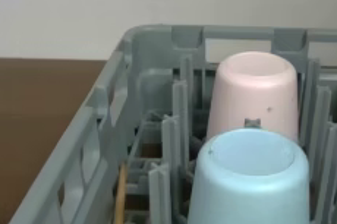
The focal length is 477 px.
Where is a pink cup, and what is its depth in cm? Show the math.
Location: (254, 93)
Edges: (213, 94), (298, 97)
Apparent size = √((298 − 213)² + (97 − 94)²) = 85 px
Actual size ≈ 6.1 cm
Distance = focal length × actual size / apparent size = 477 × 6.1 / 85 = 34.2 cm
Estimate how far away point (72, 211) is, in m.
0.272
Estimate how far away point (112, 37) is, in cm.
62.1
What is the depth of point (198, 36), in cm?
44.7
